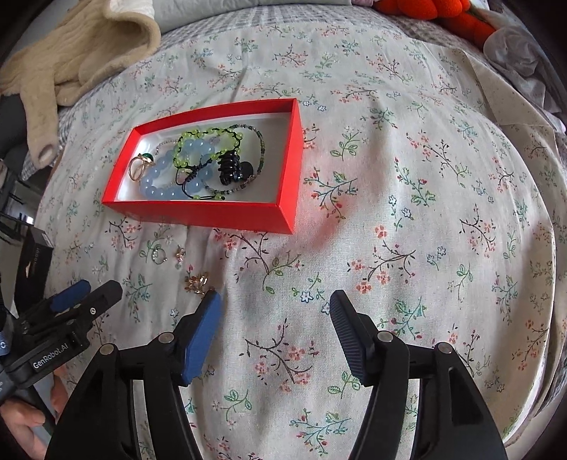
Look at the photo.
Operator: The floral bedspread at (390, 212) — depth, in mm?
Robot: Maybe 163 millimeters.
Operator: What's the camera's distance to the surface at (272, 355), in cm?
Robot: Depth: 14.6 centimeters.
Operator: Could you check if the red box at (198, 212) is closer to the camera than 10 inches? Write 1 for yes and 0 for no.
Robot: 1
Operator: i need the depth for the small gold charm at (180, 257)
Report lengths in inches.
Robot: Approximately 7.5 inches.
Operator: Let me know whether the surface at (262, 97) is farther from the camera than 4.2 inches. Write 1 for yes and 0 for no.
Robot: 1
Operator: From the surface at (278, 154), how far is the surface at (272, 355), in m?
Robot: 0.145 meters or so.
